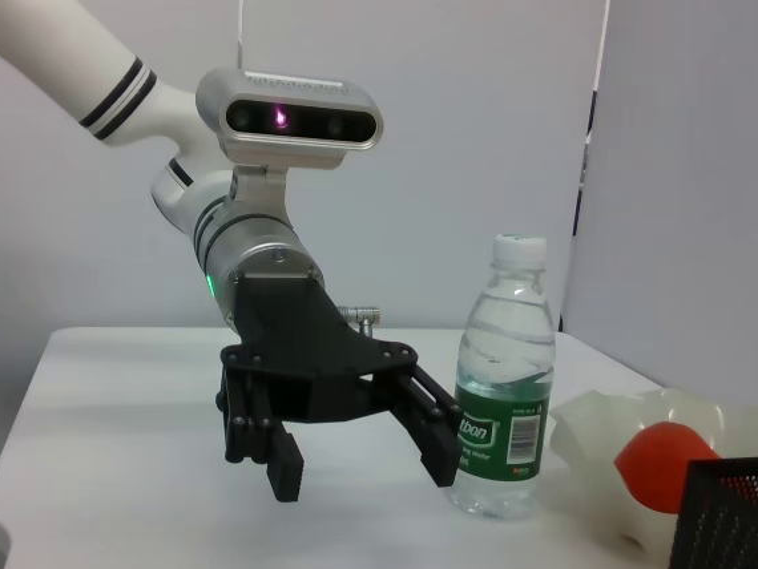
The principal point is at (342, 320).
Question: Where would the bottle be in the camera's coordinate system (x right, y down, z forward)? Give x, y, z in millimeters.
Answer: (99, 49, 494)

